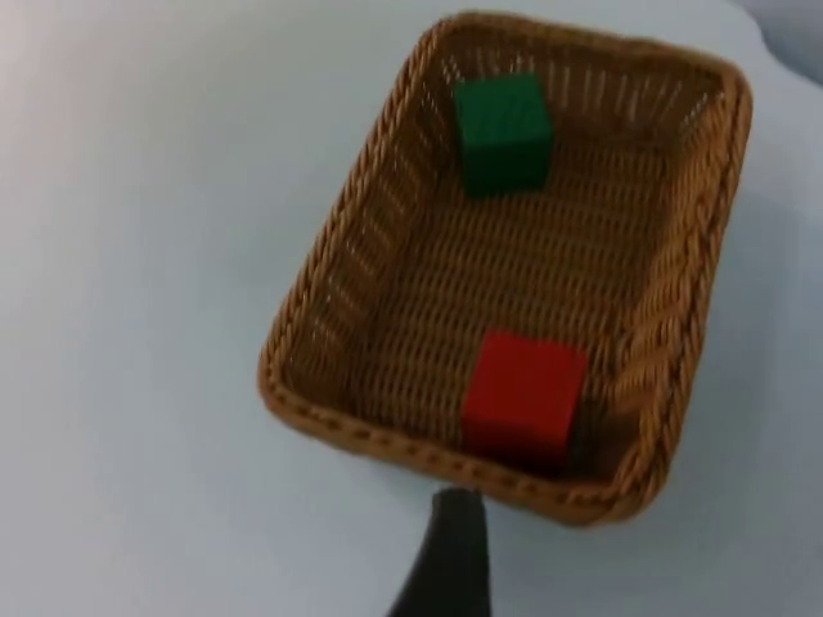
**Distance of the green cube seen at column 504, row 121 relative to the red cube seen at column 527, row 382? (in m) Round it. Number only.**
0.16

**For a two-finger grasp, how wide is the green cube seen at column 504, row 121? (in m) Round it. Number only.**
0.05

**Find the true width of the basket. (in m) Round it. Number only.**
0.19

